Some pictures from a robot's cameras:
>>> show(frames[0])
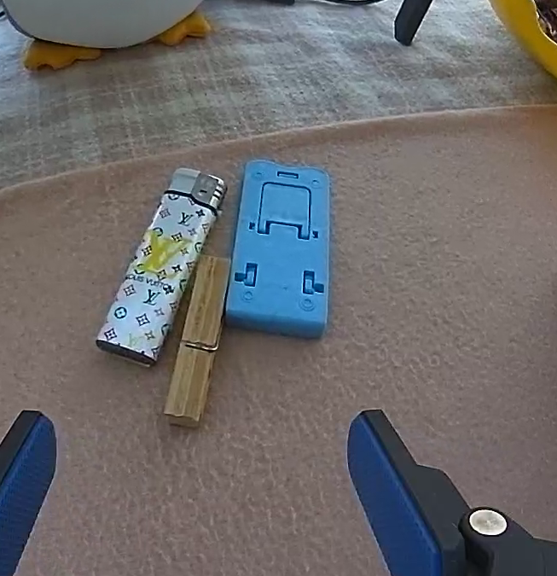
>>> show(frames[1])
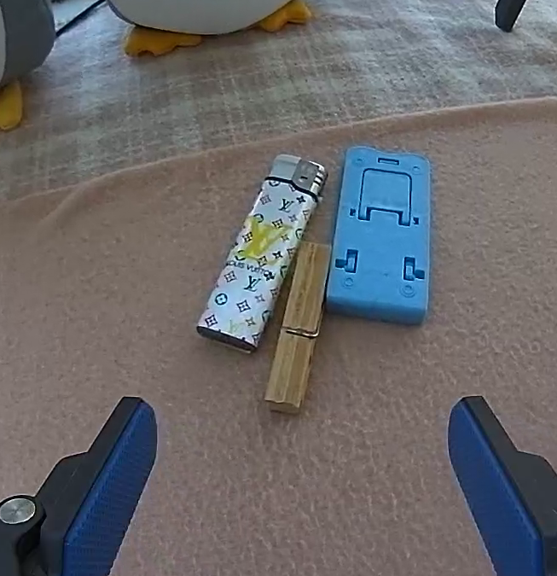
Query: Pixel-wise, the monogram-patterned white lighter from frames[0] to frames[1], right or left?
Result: right
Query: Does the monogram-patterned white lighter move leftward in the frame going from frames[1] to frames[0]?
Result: yes
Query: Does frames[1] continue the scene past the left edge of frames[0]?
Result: yes
